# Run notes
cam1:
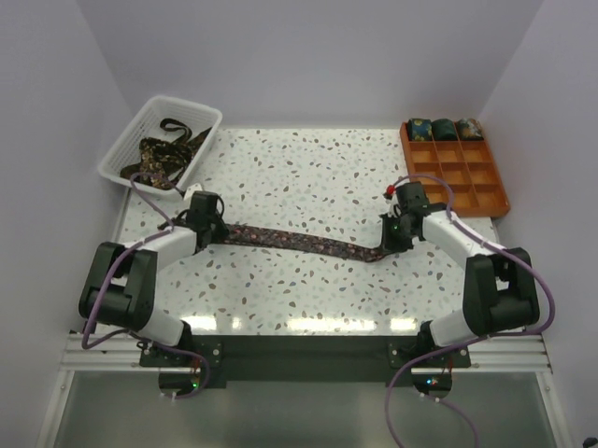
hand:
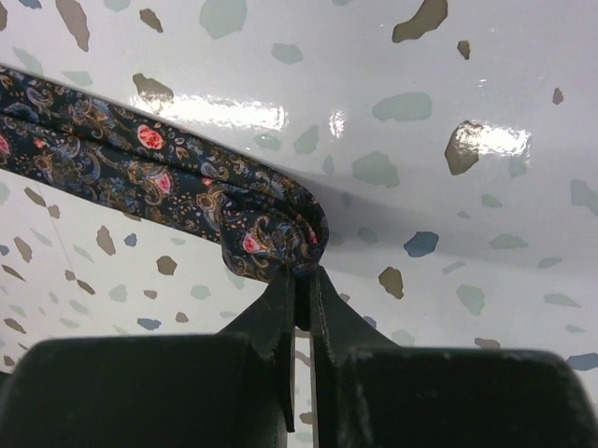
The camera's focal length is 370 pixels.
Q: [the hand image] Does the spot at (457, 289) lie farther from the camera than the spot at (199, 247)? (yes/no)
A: no
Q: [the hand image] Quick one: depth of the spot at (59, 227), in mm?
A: ~218 millimeters
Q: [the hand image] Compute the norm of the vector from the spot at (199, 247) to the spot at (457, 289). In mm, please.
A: ~132 millimeters
